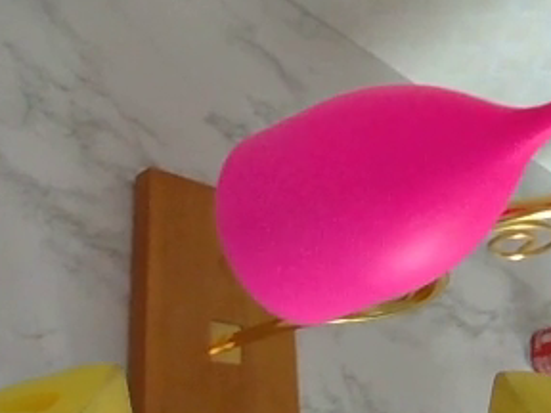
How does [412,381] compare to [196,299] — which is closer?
[196,299]

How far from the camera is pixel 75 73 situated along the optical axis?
49.3 cm

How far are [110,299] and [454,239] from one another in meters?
0.263

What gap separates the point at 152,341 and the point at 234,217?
0.595 ft

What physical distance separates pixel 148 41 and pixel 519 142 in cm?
37.0

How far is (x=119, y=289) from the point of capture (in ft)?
1.513

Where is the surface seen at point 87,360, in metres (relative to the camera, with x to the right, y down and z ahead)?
(-0.106, 0.087, 0.430)

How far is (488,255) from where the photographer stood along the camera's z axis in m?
0.776

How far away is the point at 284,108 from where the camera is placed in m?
0.628

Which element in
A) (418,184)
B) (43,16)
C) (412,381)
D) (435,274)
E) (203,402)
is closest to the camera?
(418,184)

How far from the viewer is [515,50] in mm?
744

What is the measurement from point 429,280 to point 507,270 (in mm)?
565

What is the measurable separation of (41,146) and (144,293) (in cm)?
10.9

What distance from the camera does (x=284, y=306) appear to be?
28.7 centimetres

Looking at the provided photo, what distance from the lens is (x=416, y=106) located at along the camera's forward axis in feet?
0.833

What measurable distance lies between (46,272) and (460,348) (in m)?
0.401

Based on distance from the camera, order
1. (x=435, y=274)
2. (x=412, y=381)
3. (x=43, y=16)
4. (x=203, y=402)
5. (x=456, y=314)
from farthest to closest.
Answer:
(x=456, y=314)
(x=412, y=381)
(x=43, y=16)
(x=203, y=402)
(x=435, y=274)

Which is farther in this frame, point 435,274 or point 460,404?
point 460,404

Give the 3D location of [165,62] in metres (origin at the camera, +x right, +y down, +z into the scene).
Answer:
(-0.081, -0.106, 0.551)

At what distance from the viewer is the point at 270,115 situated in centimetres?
61.3

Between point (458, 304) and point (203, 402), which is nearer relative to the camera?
point (203, 402)

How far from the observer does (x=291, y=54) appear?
2.168ft

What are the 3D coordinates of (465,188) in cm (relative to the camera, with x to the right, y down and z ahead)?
(6.1, -0.6, 23.9)
